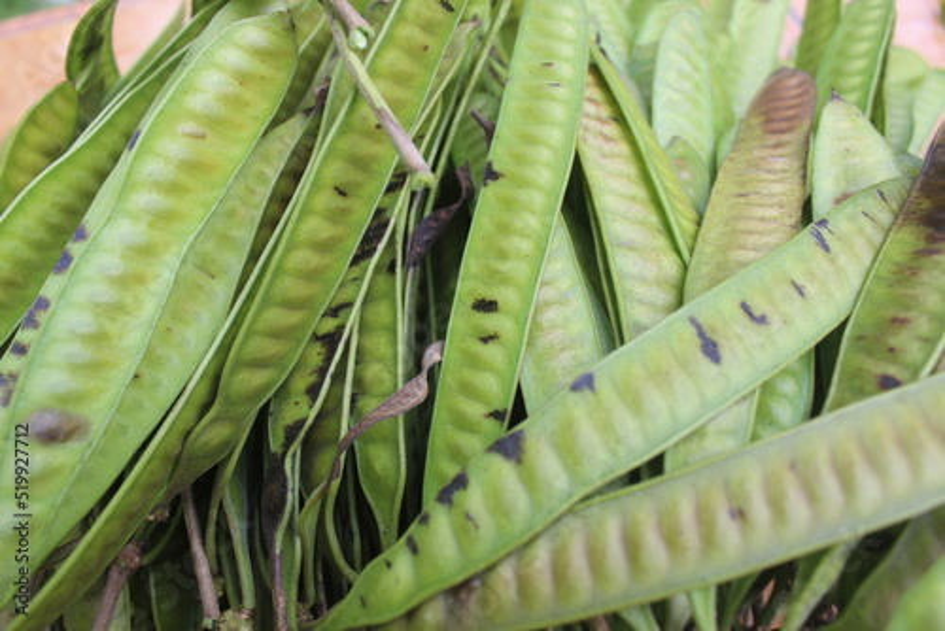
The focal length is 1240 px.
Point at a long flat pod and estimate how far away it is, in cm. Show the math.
Pixel: (749, 223)
Endpoints: (692, 461), (787, 68)
Apparent span = sqrt((787 - 692)^2 + (461 - 68)^2) = 404 px
Actual span: about 8.7 cm
Distance = focal length * actual span / apparent span = 1240 * 8.7 / 404 = 26.7 cm
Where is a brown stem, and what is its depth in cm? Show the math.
Pixel: (199, 558)
Endpoints: (186, 488), (212, 618)
Apparent span = sqrt((212 - 186)^2 + (618 - 488)^2) = 133 px
Actual span: about 2.6 cm
Distance = focal length * actual span / apparent span = 1240 * 2.6 / 133 = 24.2 cm
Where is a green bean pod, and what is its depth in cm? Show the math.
Pixel: (626, 218)
Endpoints: (590, 70), (652, 325)
Apparent span = sqrt((652 - 590)^2 + (325 - 70)^2) = 262 px
Actual span: about 5.5 cm
Distance = focal length * actual span / apparent span = 1240 * 5.5 / 262 = 26.0 cm
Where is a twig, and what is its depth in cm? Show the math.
Pixel: (382, 112)
Endpoints: (329, 14), (429, 186)
Apparent span = sqrt((429 - 329)^2 + (186 - 14)^2) = 199 px
Actual span: about 3.8 cm
Distance = focal length * actual span / apparent span = 1240 * 3.8 / 199 = 23.7 cm
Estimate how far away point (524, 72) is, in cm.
27.2
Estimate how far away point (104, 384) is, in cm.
23.4
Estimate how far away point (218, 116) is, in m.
0.255
